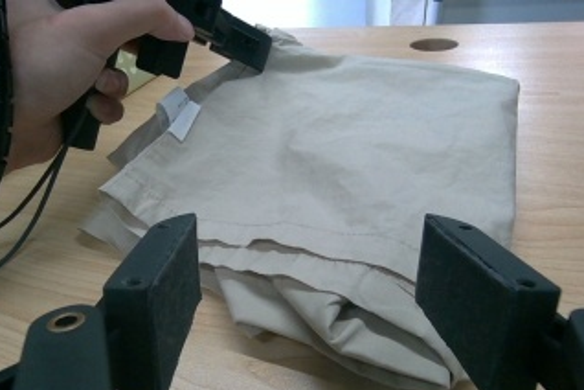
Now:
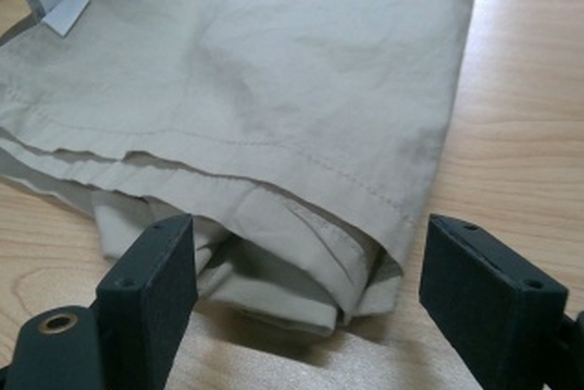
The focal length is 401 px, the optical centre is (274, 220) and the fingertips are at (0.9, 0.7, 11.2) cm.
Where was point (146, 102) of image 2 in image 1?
[254, 195]
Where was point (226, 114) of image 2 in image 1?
[328, 209]
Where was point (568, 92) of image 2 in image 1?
out of view
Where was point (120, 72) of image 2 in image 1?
[226, 170]
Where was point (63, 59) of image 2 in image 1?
[182, 160]
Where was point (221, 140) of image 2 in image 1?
[331, 231]
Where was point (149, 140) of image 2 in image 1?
[268, 230]
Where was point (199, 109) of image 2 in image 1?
[302, 204]
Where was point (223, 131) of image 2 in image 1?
[330, 223]
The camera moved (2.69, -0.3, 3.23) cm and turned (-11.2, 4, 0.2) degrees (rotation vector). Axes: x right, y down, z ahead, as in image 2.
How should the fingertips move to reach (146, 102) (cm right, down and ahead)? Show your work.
Match in image 1: (254, 195)
Lens distortion: small
Corrected for the turn = (254, 195) rotated by (11.2, -4, -0.2) degrees = (224, 114)
Disparity in x = 224 - 146 = 78 px
Pixels from centre = 224 - 274 = -50 px
Depth = (focal length * move right - pixels from centre * move ahead) / disparity = (401 * 2.69 - (-50) * 3.23) / 78 = (1078.69 - (-161.5)) / 78 = 1240.19 / 78 = 15.9 cm
Right of the camera = (x - centre x) * depth / focal length = (146 - 274) * 15.9 / 401 = -5.1 cm
Down from the camera = (y - centre y) * depth / focal length = (102 - 220) * 15.9 / 401 = -4.7 cm
From the fingertips = (right, down, depth) - fingertips = (-5.1, -4.7, 15.9) - (0.9, 0.7, 11.2) = (-6.0, -5.4, 4.7) cm
Between the fingers? no
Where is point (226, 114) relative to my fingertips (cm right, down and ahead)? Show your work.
Match in image 1: (328, 209)
Lens distortion: small
Corrected for the turn = (328, 209) rotated by (11.2, -4, -0.2) degrees = (300, 129)
Disparity in x = 300 - 226 = 74 px
Pixels from centre = 300 - 274 = 26 px
Depth = (focal length * move right - pixels from centre * move ahead) / disparity = (401 * 2.69 - 26 * 3.23) / 74 = (1078.69 - 83.98) / 74 = 994.71 / 74 = 13.4 cm
Right of the camera = (x - centre x) * depth / focal length = (226 - 274) * 13.4 / 401 = -1.6 cm
Down from the camera = (y - centre y) * depth / focal length = (114 - 220) * 13.4 / 401 = -3.5 cm
From the fingertips = (right, down, depth) - fingertips = (-1.6, -3.5, 13.4) - (0.9, 0.7, 11.2) = (-2.5, -4.2, 2.2) cm
Between the fingers? no
